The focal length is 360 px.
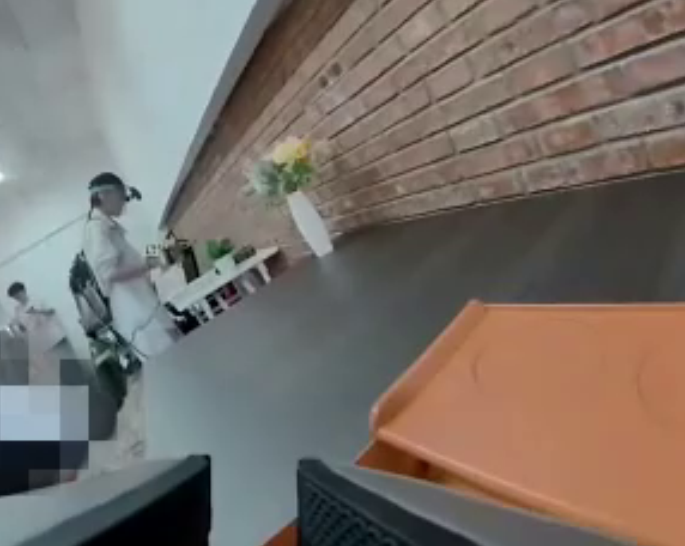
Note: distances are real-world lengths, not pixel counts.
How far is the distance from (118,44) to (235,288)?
1592 mm

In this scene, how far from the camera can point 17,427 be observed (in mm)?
107

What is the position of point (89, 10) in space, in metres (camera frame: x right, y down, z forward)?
(-1.514, -1.746, 1.668)

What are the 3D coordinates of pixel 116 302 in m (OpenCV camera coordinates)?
(-1.046, 0.136, 1.461)

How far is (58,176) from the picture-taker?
3.849m

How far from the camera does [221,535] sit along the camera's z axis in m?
0.253

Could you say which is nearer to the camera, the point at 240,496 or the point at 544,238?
the point at 240,496

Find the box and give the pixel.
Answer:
(638,415)

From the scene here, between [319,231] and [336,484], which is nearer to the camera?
[336,484]

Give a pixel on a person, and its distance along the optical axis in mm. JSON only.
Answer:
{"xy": [116, 262], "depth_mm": 1440}

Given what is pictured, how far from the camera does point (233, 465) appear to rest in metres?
0.343

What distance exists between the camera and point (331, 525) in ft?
0.281

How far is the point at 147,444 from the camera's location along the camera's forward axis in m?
0.455

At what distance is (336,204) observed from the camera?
48.42 inches

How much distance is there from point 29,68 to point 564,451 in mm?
3828

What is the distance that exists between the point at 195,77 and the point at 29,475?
143.2 centimetres

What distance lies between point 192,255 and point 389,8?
2.574m

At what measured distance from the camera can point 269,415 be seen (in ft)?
1.349

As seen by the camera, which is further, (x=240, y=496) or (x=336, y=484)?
(x=240, y=496)
